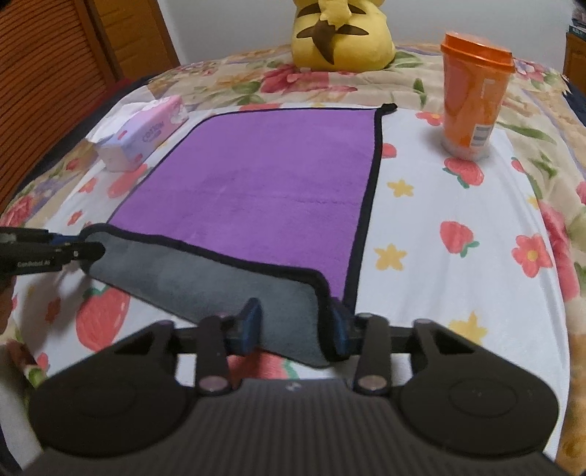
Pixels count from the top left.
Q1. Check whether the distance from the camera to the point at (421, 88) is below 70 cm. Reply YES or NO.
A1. YES.

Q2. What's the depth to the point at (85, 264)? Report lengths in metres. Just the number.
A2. 0.230

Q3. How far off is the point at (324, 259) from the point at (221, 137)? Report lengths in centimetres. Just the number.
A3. 26.0

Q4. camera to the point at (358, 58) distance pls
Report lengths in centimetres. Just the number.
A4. 47.7

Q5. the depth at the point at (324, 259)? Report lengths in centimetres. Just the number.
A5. 20.6

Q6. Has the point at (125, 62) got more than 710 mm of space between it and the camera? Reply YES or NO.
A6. YES.

